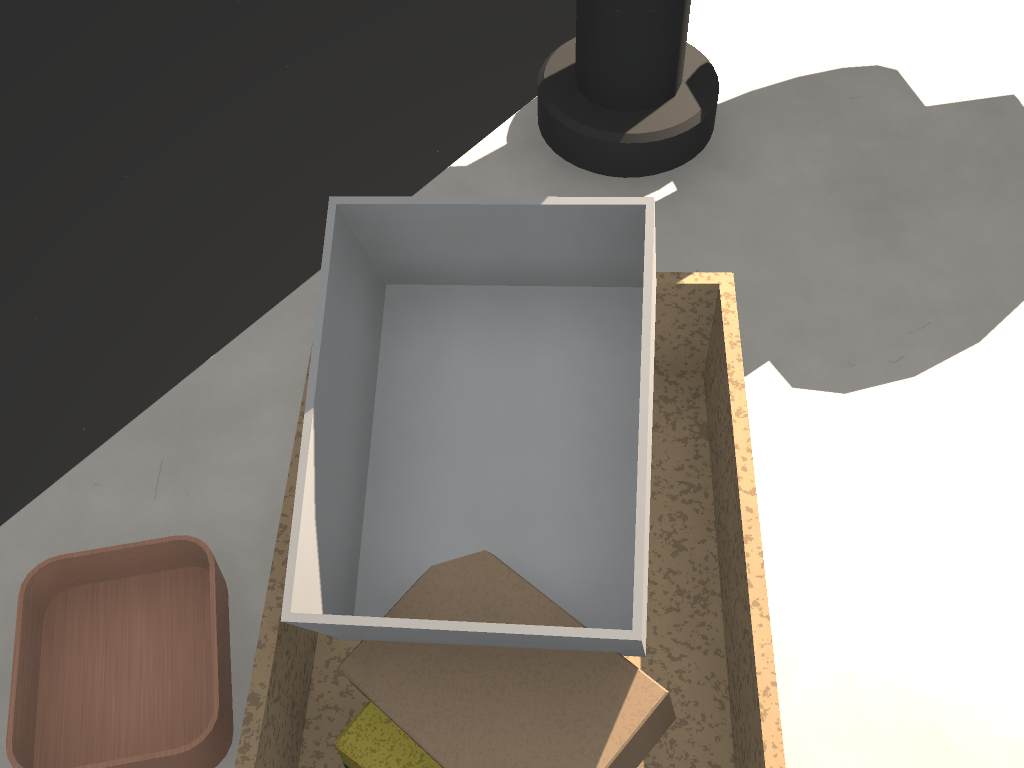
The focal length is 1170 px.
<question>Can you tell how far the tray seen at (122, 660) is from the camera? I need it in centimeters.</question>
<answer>About 53.1 cm from the camera.</answer>
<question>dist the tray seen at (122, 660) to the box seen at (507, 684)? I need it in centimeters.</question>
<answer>Somewhere around 19.0 cm.</answer>
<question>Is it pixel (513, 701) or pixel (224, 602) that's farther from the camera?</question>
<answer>Pixel (224, 602), I'd say.</answer>
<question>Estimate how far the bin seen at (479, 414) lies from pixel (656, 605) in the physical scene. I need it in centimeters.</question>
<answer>roughly 12.5 cm</answer>
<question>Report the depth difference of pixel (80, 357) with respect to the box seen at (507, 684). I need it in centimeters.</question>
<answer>Estimated 133.0 cm.</answer>
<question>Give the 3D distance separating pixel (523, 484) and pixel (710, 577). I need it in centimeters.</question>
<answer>~11.4 cm</answer>
